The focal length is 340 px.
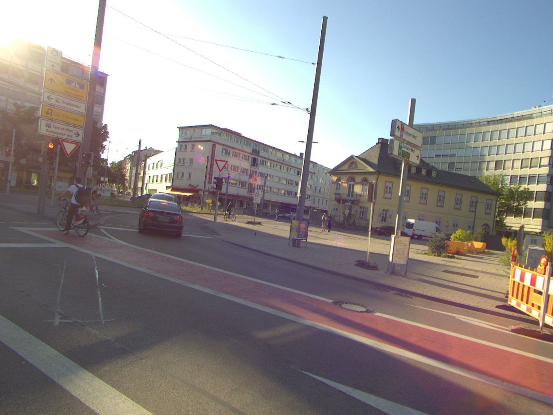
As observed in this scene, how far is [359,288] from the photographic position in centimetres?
873

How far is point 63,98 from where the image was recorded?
1583 cm

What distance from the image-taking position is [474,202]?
58043 mm

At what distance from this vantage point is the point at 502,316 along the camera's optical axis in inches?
304

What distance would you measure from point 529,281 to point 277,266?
21.0 ft

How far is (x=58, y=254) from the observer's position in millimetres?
7595

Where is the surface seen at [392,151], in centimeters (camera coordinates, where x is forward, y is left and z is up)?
(1034, -350, 163)

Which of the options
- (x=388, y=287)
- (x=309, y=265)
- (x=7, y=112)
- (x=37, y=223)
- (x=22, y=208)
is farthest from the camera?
(x=7, y=112)

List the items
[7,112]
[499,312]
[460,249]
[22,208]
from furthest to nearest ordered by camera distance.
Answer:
[7,112], [460,249], [22,208], [499,312]

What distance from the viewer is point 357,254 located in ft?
54.0

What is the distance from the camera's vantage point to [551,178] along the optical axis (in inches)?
2696

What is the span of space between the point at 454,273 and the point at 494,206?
5594cm

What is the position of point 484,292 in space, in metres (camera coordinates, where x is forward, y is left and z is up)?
(10.02, -6.18, -2.44)

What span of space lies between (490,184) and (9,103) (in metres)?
78.4

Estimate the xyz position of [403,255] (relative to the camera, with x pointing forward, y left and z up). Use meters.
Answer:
(11.45, -4.31, -1.57)

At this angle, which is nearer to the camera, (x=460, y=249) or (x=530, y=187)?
(x=460, y=249)

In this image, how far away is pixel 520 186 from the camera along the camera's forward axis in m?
60.3

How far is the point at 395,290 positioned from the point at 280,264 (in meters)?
3.63

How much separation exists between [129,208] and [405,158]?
83.7 ft

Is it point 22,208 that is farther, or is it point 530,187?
point 530,187

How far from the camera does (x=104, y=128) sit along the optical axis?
5167cm

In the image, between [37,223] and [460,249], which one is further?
[460,249]

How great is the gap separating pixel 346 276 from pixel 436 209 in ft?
169
